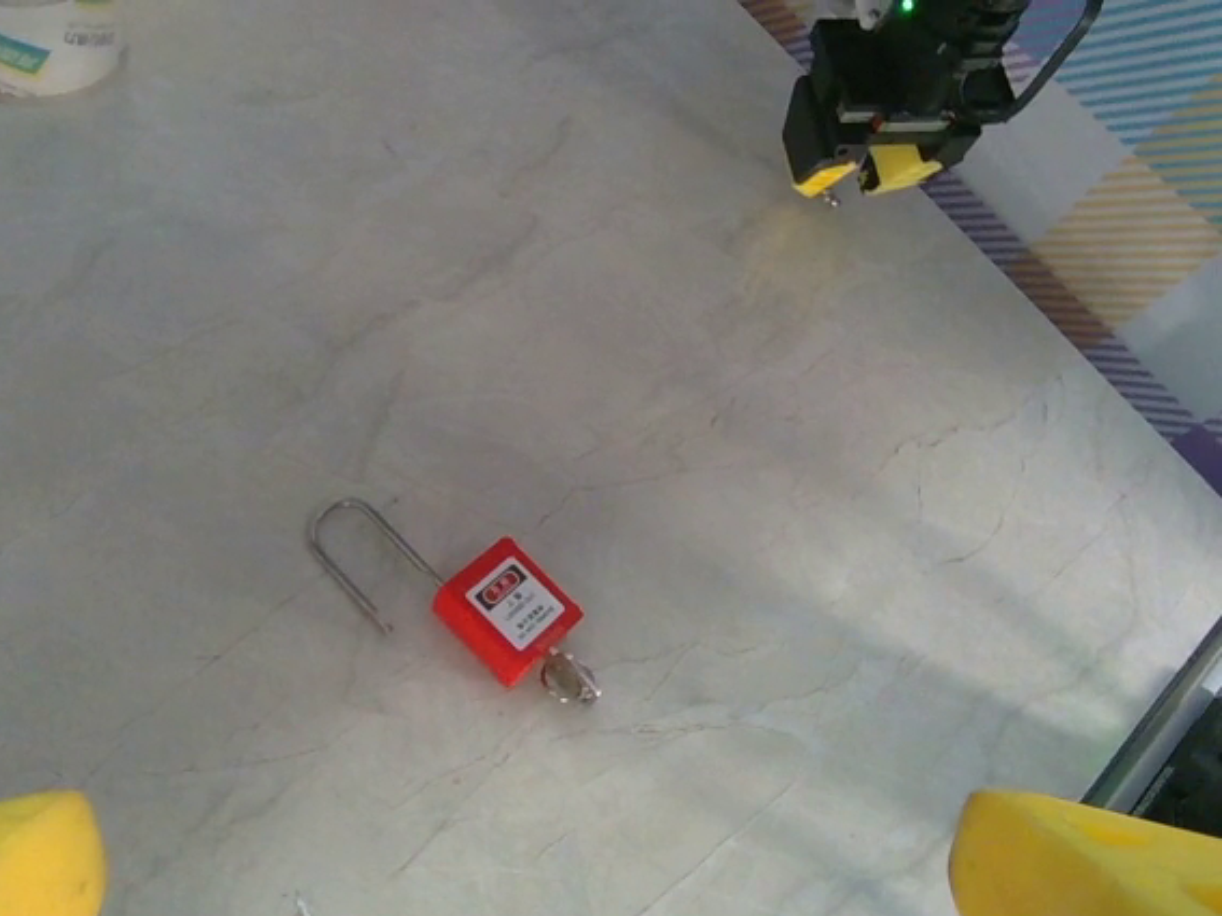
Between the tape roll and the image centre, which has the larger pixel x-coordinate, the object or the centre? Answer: the centre
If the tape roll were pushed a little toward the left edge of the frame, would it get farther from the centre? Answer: yes
